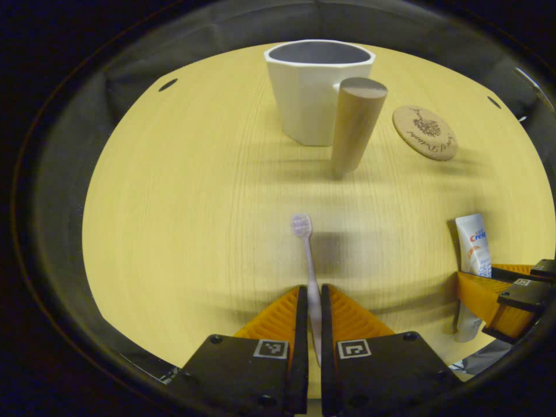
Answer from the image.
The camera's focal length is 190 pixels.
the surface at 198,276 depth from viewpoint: 0.147 metres.
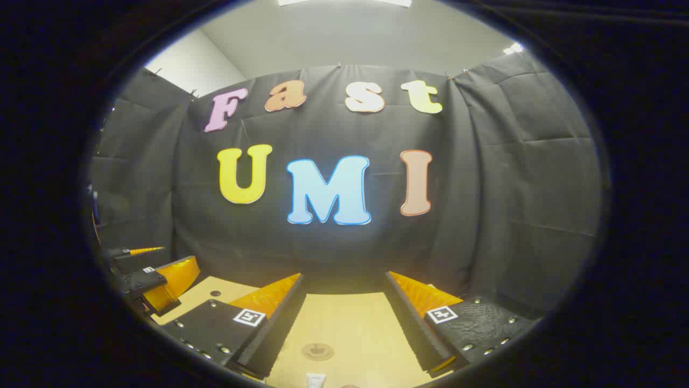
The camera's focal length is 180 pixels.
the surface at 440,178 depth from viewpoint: 0.597 metres.
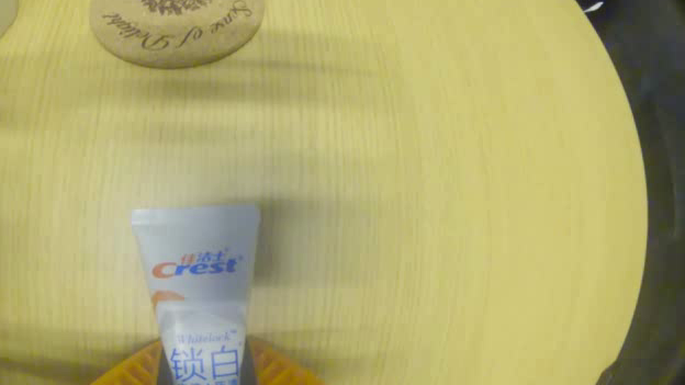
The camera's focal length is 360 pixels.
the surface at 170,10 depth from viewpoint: 0.135 metres.
